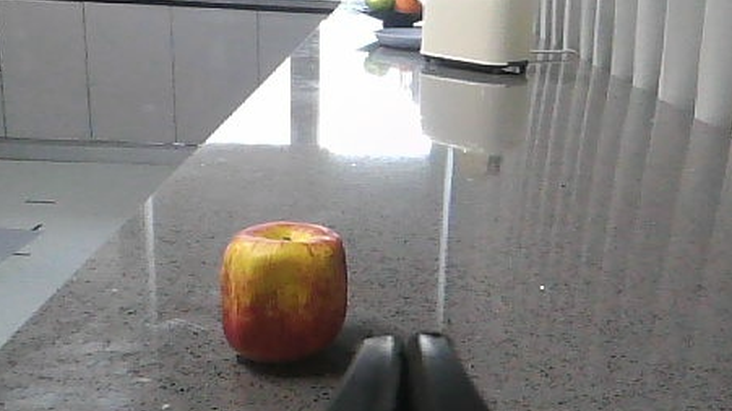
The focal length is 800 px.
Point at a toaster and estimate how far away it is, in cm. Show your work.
Location: (476, 23)
Edge pixels: (421, 21), (534, 30)
Apparent size = √((534 − 421)² + (30 − 21)²) = 113 px
True size ≈ 24.3 cm
Distance from the camera = focal length × true size / apparent size = 800 × 24.3 / 113 = 172.0 cm
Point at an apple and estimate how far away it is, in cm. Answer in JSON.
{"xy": [286, 289], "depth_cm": 40.2}
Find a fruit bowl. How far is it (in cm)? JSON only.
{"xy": [393, 4], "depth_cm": 240.8}
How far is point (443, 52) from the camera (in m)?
1.689
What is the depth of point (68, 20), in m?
3.979
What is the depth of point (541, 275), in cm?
57.4
